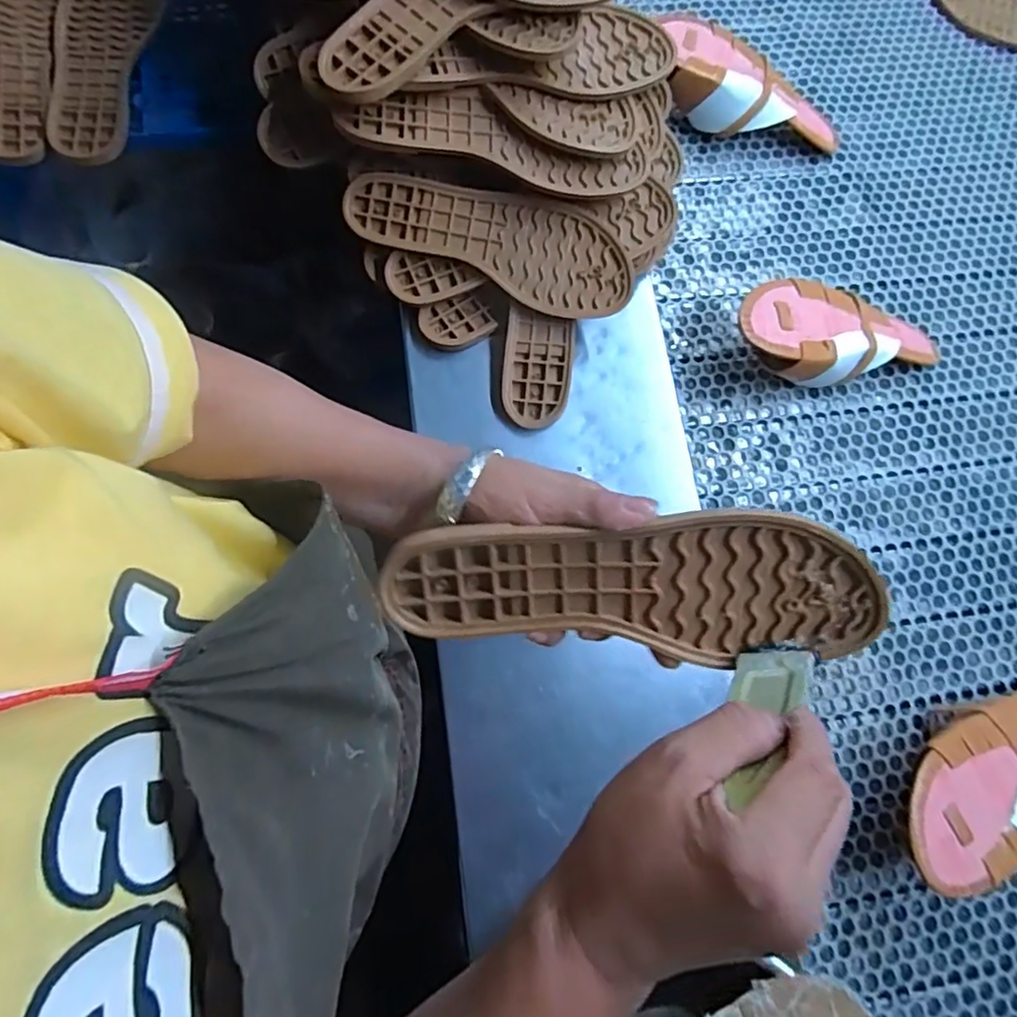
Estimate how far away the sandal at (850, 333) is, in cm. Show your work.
Opposite edges: (742, 302), (935, 365)
Physical span ≈ 18.8 cm
Apparent span = √((935 − 742)² + (365 − 302)²) = 203 px
Focal length ≈ 600 px
Distance from the camera = focal length × physical span / apparent span = 600 × 18.8 / 203 = 55.6 cm
